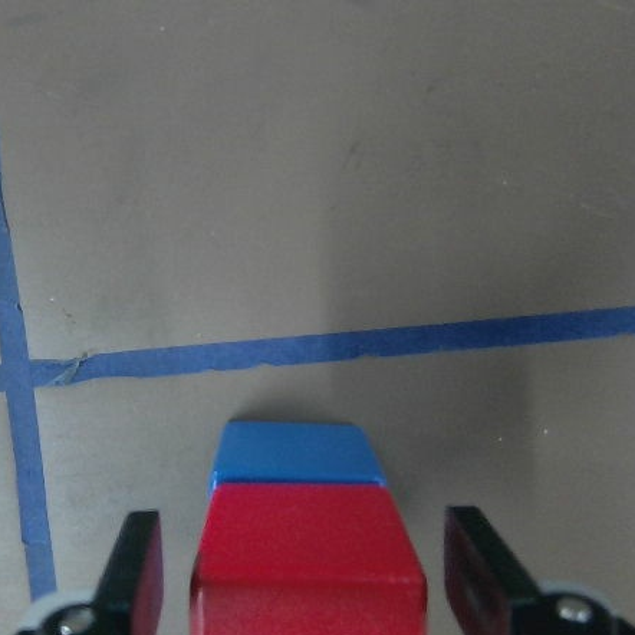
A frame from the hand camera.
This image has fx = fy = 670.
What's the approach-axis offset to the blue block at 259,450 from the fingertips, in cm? 4.5
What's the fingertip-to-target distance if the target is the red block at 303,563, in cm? 1.8
